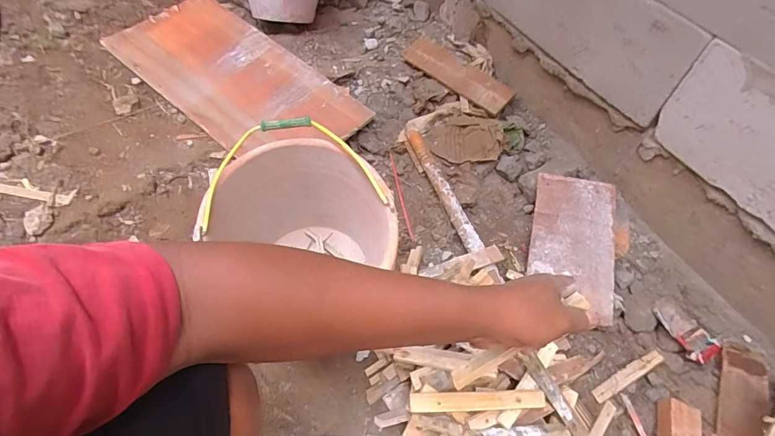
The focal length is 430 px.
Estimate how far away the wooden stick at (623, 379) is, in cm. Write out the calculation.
Opposite edges: (594, 398), (660, 353)
Physical size ≈ 14.4 cm
Size in the image = √((660 - 594)² + (398 - 353)²) = 80 px
Distance from the camera = focal length · physical size / size in the image = 430 · 14.4 / 80 = 77.4 cm
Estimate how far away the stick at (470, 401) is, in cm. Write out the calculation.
Opposite edges: (409, 403), (545, 400)
Physical size ≈ 19.6 cm
Size in the image = √((545 - 409)² + (403 - 400)²) = 136 px
Distance from the camera = focal length · physical size / size in the image = 430 · 19.6 / 136 = 62.0 cm
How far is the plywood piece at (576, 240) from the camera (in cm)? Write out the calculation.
Opposite edges: (604, 183), (600, 326)
Physical size ≈ 29.4 cm
Size in the image = √((604 - 600)² + (326 - 183)²) = 143 px
Distance from the camera = focal length · physical size / size in the image = 430 · 29.4 / 143 = 88.4 cm
